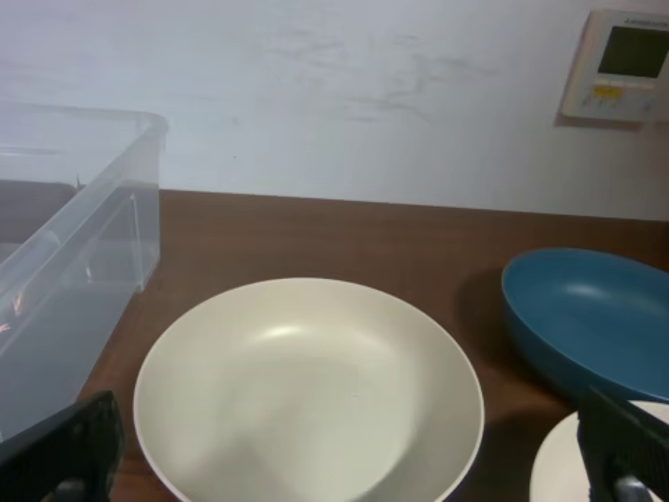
Nudging the container at (29, 179) so it sits further from the image's vertical centre line means moving it which way, left or right? -> left
After a quarter turn to the right, which edge would the container at (29, 179) be closer to, the bottom or top? -> top
